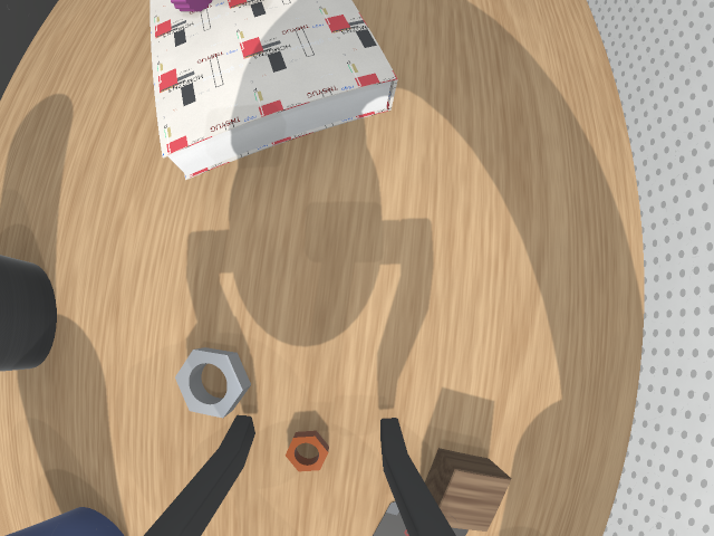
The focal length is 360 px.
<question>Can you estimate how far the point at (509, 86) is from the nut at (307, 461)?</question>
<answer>27 cm.</answer>
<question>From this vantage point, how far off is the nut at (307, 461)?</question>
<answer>17 cm.</answer>
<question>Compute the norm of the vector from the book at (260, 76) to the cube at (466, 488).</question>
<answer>23 cm.</answer>
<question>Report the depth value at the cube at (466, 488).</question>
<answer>14 cm.</answer>
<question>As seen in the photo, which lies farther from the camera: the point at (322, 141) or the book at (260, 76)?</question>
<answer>The point at (322, 141).</answer>
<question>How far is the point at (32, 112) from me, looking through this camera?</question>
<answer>20 cm.</answer>
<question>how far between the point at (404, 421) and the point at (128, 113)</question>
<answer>26 cm.</answer>
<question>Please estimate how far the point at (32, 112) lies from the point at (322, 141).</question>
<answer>27 cm.</answer>
